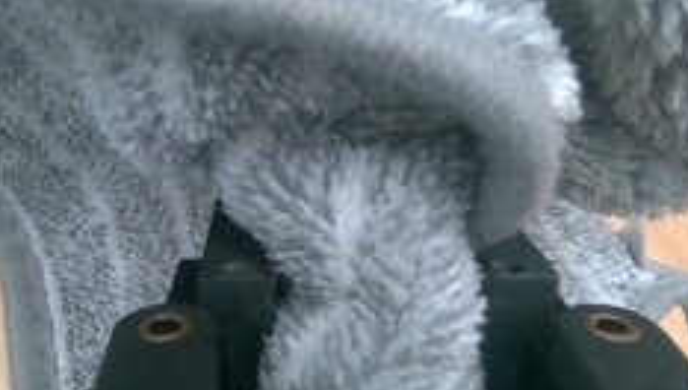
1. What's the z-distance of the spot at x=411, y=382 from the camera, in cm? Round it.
7 cm.
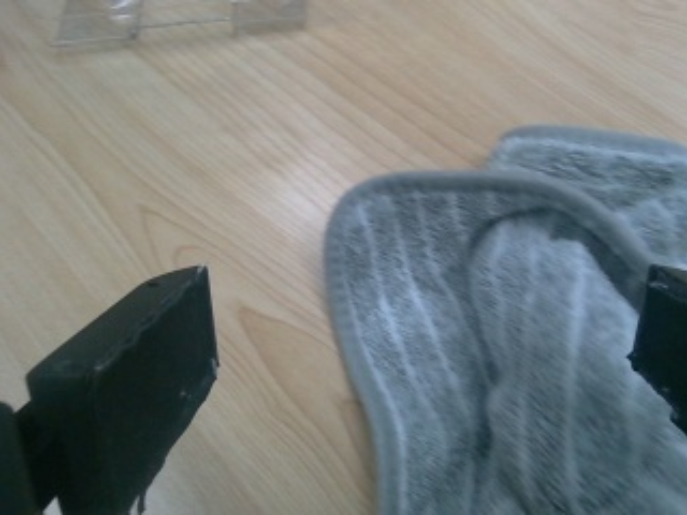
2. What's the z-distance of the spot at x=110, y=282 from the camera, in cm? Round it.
21 cm.
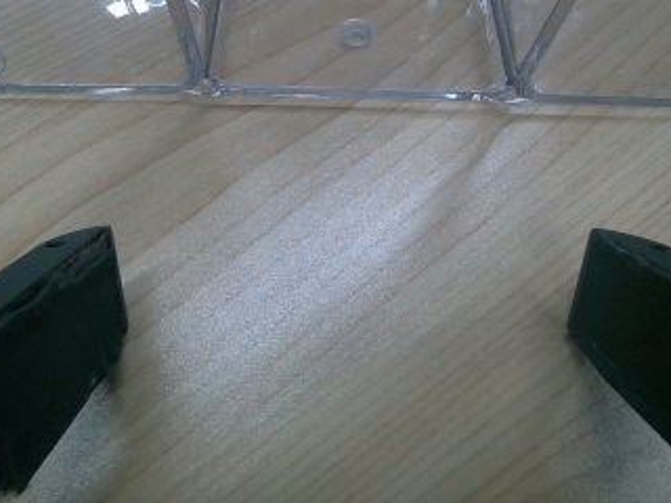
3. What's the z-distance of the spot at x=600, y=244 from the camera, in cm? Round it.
8 cm.
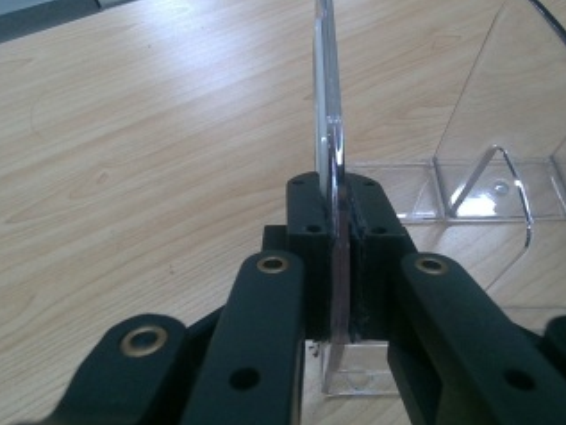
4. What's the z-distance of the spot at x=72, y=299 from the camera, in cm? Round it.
22 cm.
